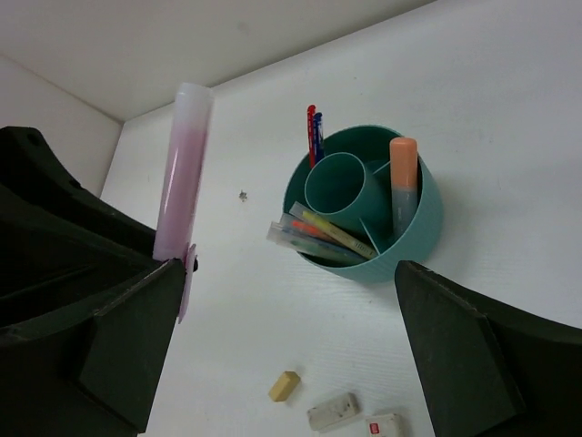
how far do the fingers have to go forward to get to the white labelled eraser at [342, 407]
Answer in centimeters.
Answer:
0.8 centimeters
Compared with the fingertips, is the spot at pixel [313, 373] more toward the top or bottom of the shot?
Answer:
bottom
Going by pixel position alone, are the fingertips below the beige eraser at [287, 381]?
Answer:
no
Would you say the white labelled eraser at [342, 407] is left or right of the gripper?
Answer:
right
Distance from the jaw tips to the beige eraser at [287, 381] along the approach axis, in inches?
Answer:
1.5 inches
